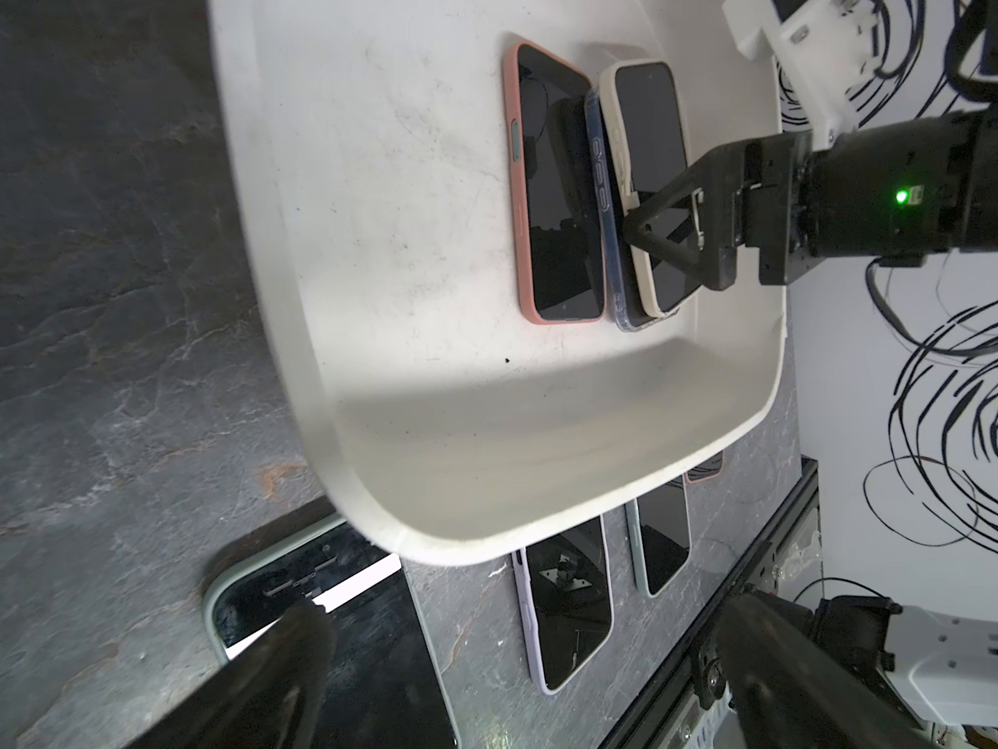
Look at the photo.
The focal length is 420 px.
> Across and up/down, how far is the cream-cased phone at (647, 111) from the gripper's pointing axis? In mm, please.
84mm right, 111mm up
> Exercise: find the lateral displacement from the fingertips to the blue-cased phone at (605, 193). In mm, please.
54mm right
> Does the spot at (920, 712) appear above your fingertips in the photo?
no
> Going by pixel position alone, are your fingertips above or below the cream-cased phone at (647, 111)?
below
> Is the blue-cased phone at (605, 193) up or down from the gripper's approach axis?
up
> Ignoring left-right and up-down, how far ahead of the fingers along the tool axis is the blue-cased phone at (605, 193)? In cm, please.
23.5cm
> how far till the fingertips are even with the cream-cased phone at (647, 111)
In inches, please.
10.4in
